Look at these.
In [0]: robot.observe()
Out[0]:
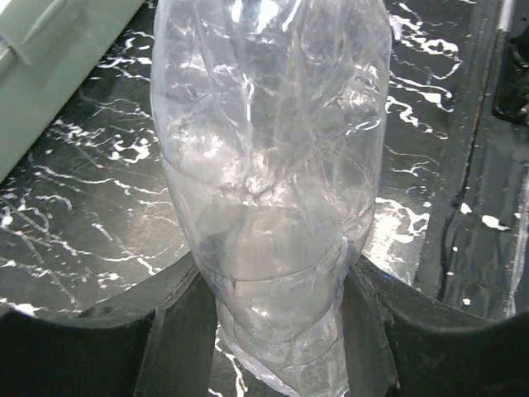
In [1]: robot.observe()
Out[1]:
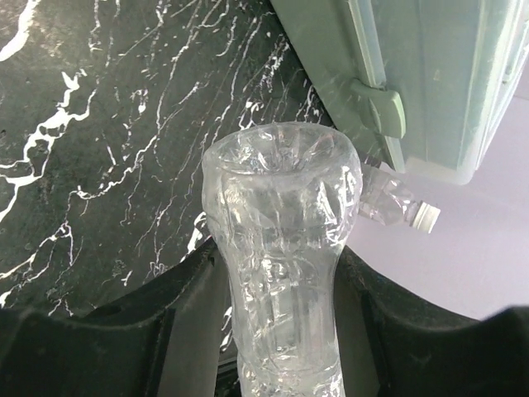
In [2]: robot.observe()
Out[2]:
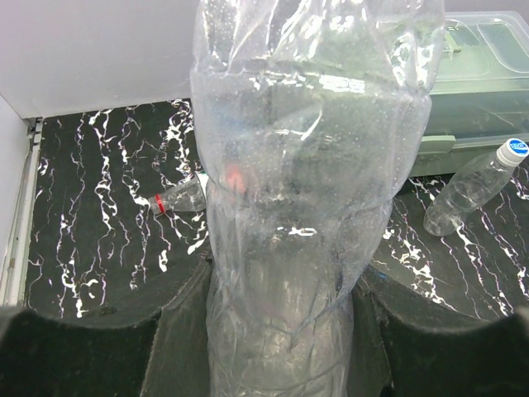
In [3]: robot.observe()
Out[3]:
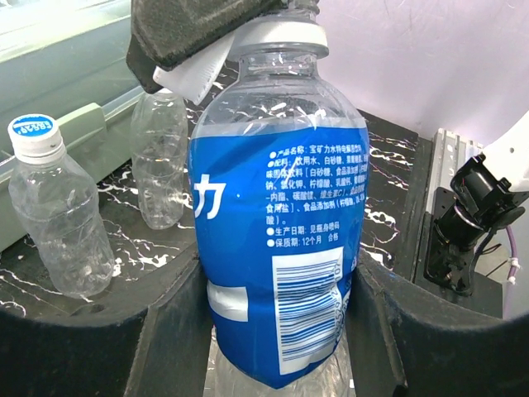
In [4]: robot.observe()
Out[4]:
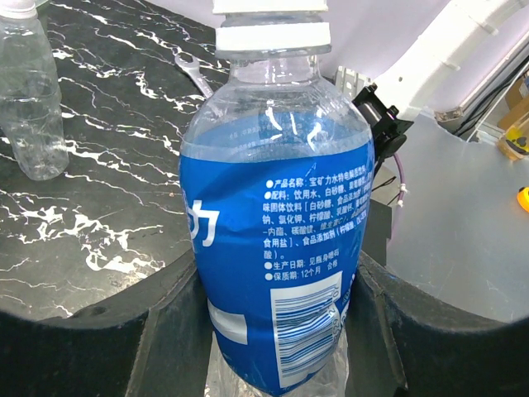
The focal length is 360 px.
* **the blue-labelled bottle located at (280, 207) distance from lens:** 8.5 cm
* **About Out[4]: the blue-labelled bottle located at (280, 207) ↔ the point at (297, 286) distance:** 2.3 cm
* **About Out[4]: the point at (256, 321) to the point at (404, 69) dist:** 43.8 cm
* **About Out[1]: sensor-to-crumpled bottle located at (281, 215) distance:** 12.1 cm
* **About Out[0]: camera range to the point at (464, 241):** 36.1 cm
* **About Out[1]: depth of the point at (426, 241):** 80.6 cm
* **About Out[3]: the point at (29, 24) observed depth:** 35.4 cm
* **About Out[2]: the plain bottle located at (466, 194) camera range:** 49.4 cm
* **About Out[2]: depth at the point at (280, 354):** 9.4 cm
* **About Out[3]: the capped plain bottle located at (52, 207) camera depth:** 28.4 cm
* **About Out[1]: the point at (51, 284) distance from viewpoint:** 28.9 cm
